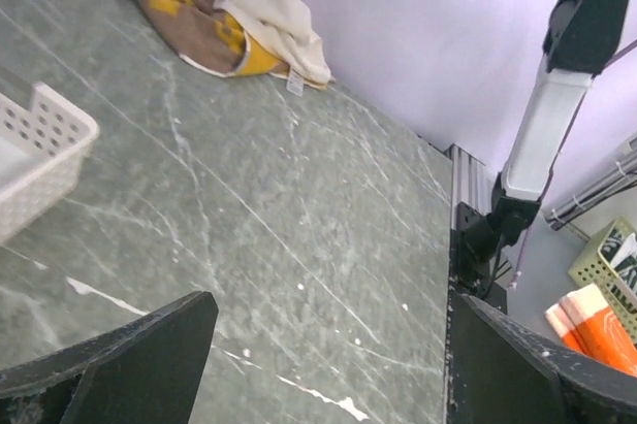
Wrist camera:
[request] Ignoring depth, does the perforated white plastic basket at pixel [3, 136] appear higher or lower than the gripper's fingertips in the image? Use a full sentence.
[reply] The perforated white plastic basket at pixel [3, 136] is higher in the image.
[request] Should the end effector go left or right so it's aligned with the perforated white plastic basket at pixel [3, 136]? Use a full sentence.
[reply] Relative to my fingers, the perforated white plastic basket at pixel [3, 136] is on my left.
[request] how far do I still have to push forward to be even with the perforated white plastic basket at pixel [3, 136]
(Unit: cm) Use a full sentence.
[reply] The forward distance from the fingertips along the gripper's pointing direction to the perforated white plastic basket at pixel [3, 136] is 26.8 centimeters.
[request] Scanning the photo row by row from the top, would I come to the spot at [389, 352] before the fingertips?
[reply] No.
